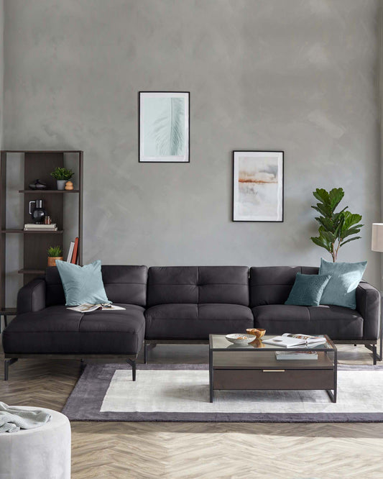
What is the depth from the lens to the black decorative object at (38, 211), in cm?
652.0
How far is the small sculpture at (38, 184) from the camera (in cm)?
641.8
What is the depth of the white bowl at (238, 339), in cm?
435.9
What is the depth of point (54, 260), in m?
6.402
